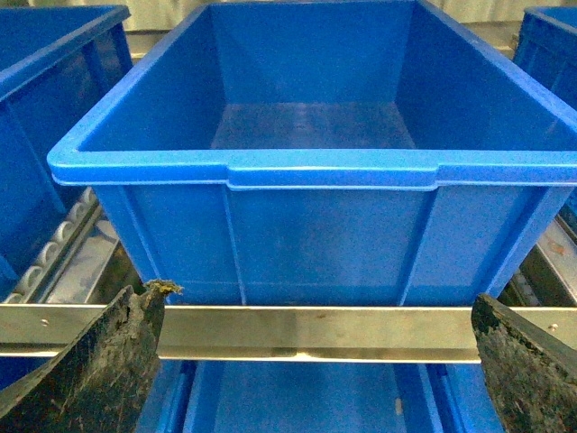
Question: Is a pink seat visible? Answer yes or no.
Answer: no

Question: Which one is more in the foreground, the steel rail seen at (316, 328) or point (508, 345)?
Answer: point (508, 345)

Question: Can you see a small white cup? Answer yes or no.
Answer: no

